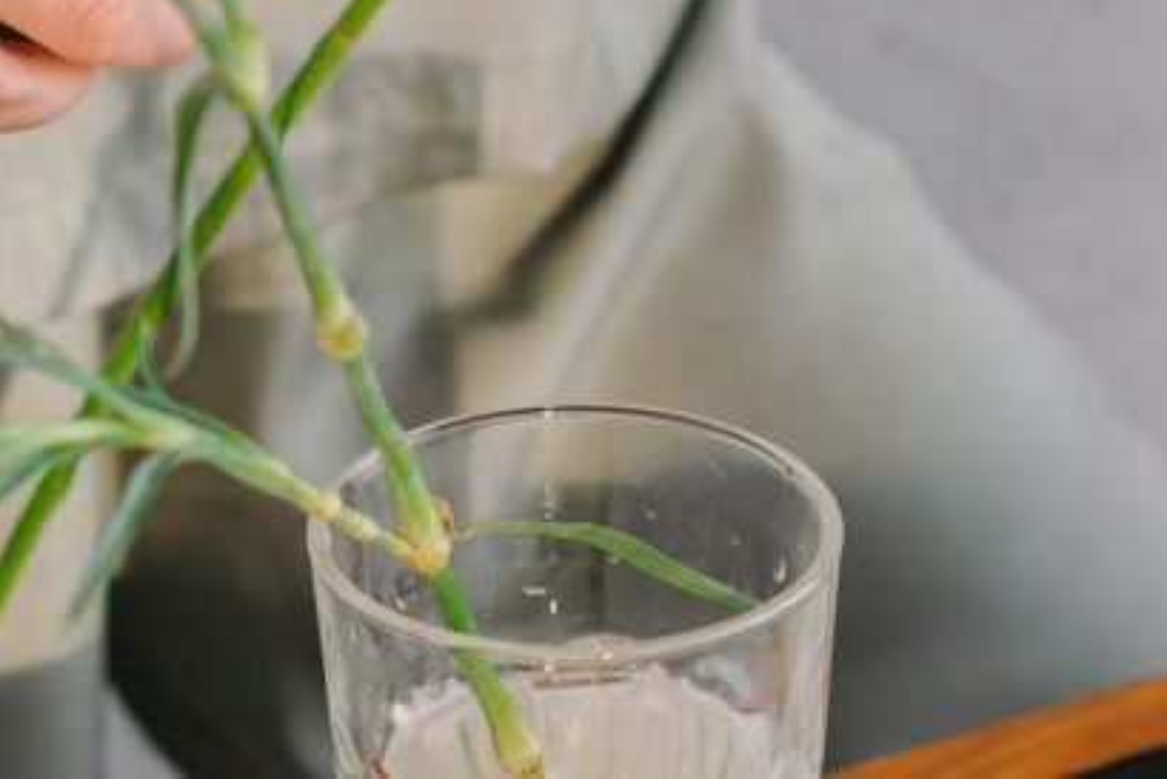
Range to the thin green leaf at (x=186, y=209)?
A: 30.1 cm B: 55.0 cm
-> B
